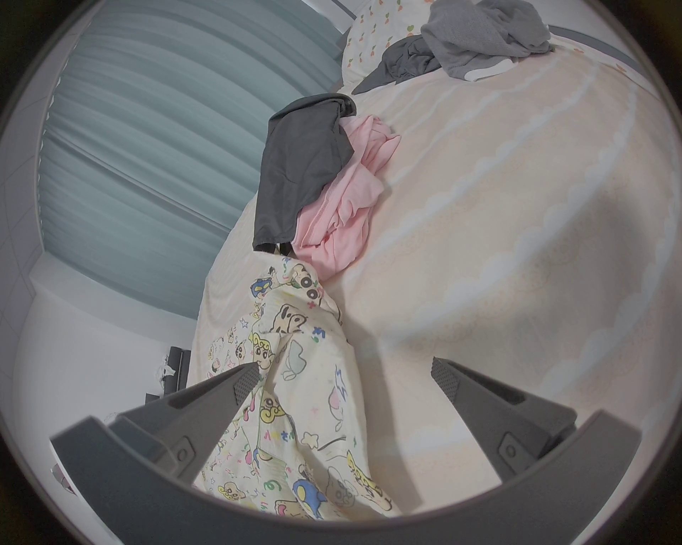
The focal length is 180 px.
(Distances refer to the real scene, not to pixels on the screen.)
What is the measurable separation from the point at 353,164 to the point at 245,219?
84.3cm

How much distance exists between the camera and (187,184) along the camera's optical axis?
105.1 centimetres

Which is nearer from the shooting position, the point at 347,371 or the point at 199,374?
the point at 347,371

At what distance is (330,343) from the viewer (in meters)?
0.14

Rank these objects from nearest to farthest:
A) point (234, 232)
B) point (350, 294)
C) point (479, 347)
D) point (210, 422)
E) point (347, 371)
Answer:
point (210, 422) → point (479, 347) → point (347, 371) → point (350, 294) → point (234, 232)

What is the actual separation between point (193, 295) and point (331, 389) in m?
2.41

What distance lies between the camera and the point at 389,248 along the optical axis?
0.17 metres

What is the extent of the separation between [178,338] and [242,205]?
1980mm

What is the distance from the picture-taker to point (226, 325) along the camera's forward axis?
44.8 centimetres

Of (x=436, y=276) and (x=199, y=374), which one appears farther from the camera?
(x=199, y=374)

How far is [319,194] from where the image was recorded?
180mm

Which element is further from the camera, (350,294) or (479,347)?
(350,294)

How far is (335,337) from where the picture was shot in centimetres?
14.0

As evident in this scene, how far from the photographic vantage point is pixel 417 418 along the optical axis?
0.313ft

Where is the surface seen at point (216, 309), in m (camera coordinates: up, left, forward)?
(-0.138, 0.474, 0.615)

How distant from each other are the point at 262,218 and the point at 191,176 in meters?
1.44

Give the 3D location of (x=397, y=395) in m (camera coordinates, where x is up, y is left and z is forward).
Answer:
(-0.085, -0.040, 0.111)

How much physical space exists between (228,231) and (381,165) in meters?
1.61

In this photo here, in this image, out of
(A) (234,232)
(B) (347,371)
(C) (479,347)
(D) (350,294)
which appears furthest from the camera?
(A) (234,232)

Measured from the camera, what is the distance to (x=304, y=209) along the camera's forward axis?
7.14 inches

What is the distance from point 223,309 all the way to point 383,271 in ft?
1.83

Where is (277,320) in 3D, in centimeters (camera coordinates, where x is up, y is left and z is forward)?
(-4.4, 5.9, 16.5)

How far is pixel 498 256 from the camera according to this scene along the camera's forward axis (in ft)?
0.32
